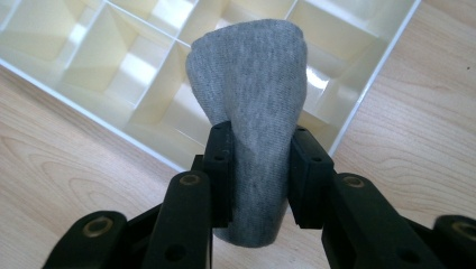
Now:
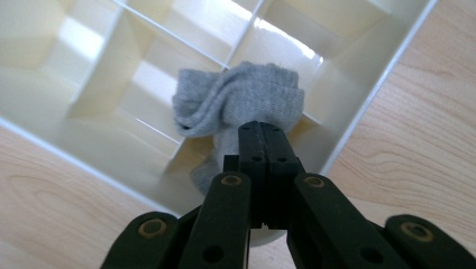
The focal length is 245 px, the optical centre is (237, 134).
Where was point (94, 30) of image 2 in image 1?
[147, 62]
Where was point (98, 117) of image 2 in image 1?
[147, 125]
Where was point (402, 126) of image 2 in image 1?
[407, 134]
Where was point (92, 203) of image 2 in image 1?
[134, 203]
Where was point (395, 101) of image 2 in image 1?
[398, 112]
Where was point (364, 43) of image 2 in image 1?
[361, 60]
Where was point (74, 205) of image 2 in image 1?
[119, 205]
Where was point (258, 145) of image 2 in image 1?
on the gripper
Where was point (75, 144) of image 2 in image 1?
[138, 136]
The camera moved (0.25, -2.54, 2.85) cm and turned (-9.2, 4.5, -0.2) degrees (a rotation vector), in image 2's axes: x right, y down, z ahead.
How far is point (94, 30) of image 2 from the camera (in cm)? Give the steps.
In image 1: (147, 62)
Lens distortion: small
Without the rotation = (147, 62) rotated by (9.2, -4.5, 0.2) degrees = (118, 13)
Shift in x = 118 - 94 = 24 px
Pixels from centre = 118 - 237 = -119 px
Depth = (focal length * move right - pixels from centre * move ahead) / shift = (245 * 0.25 - (-119) * 2.85) / 24 = (61.25 - (-339.15)) / 24 = 400.4 / 24 = 16.7 cm
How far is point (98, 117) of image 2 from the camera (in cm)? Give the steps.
In image 1: (147, 125)
Lens distortion: small
Without the rotation = (147, 125) rotated by (9.2, -4.5, 0.2) degrees = (123, 84)
Shift in y = 84 - 117 = -33 px
Pixels from centre = 84 - 134 = -50 px
Depth = (focal length * move down - pixels from centre * move ahead) / shift = (245 * (-2.54) - (-50) * 2.85) / (-33) = (-622.3 - (-142.5)) / (-33) = -479.8 / (-33) = 14.5 cm
